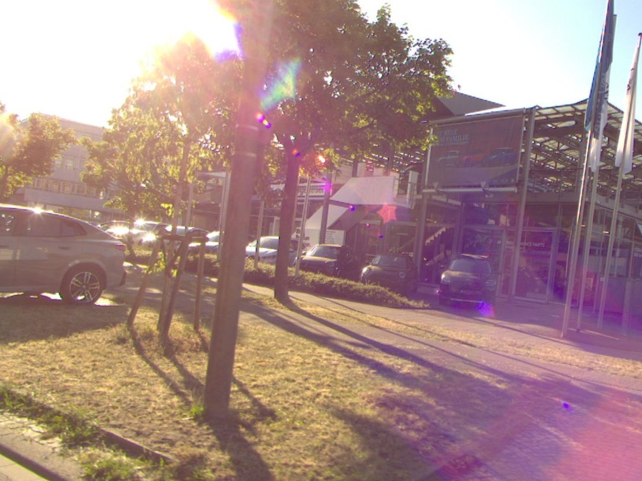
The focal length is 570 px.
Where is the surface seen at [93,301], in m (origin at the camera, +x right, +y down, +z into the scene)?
(-3.96, 1.06, 10.86)

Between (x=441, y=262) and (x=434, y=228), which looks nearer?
(x=434, y=228)

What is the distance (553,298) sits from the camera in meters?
22.7

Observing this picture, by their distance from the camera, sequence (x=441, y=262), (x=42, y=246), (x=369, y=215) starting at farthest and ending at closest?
(x=441, y=262) → (x=369, y=215) → (x=42, y=246)

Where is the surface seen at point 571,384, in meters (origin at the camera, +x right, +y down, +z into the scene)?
(3.42, 1.89, 7.35)

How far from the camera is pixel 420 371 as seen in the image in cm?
729

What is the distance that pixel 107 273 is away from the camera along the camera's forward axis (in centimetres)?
1102

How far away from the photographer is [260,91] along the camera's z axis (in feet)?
15.1

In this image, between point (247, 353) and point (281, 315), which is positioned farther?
point (281, 315)

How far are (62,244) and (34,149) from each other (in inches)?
584

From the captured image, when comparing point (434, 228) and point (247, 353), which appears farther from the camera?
point (434, 228)

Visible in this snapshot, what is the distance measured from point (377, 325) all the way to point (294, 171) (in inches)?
174

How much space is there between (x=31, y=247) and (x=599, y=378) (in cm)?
910

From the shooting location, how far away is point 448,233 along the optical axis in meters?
31.8

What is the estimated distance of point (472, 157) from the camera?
23238mm

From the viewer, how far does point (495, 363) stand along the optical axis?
840 cm

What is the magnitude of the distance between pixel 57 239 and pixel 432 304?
11564mm

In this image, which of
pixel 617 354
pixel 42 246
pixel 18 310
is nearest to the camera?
pixel 18 310

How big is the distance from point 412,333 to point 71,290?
608cm

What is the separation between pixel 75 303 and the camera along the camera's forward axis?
10510mm

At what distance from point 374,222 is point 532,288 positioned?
32.4 ft

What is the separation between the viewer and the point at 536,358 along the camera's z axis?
9295mm

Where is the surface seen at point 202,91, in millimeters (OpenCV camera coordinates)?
(-1329, -1646, 7003)
